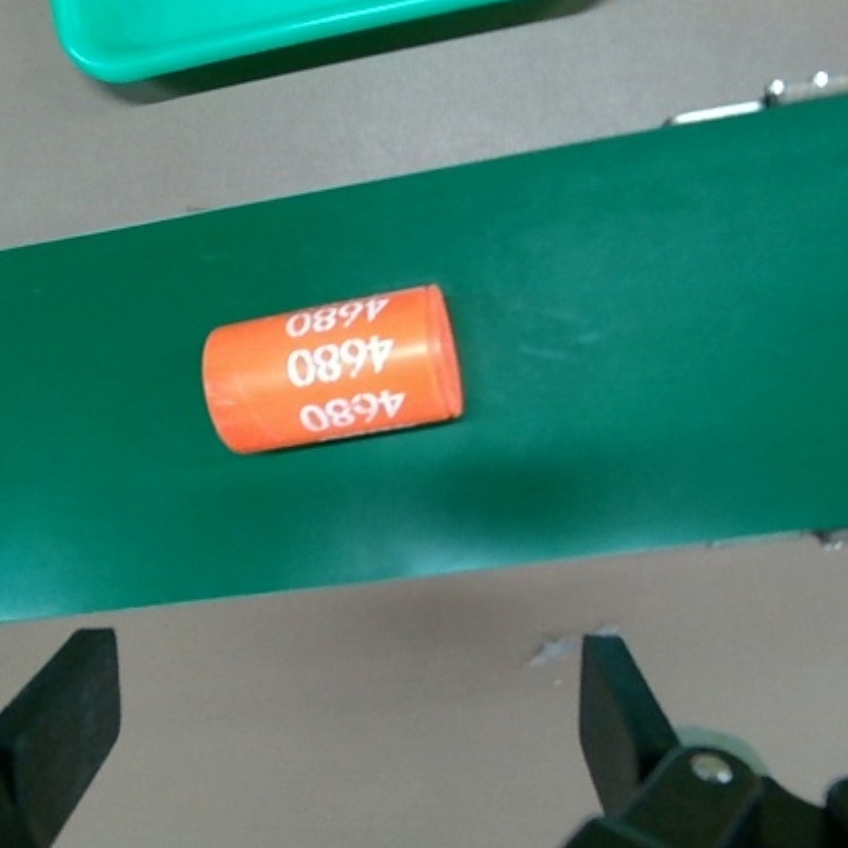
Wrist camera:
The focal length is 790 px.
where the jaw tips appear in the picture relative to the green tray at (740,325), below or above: below
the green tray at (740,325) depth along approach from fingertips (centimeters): 12
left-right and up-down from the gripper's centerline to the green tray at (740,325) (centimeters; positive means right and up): 13, 6
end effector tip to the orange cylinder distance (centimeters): 11
